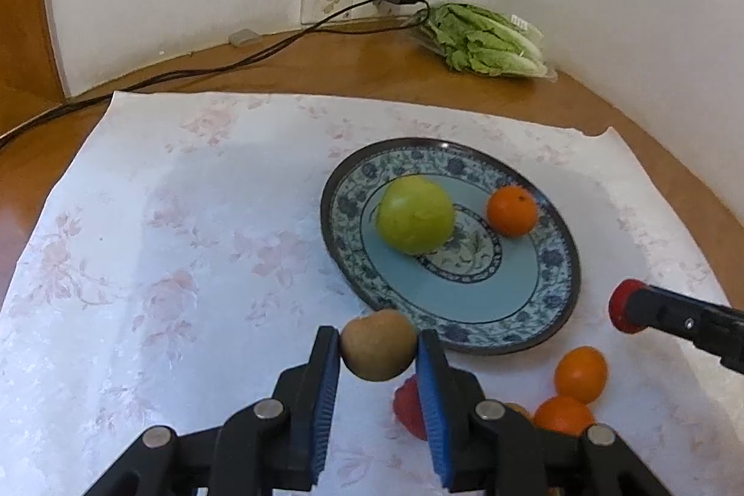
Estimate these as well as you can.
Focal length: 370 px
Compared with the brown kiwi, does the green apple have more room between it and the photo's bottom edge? yes
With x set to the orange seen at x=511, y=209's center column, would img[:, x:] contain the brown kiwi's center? no
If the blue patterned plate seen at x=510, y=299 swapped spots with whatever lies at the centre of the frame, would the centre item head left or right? right
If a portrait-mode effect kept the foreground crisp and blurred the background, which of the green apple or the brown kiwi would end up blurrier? the green apple
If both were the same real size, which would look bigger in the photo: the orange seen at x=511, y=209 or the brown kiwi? the brown kiwi
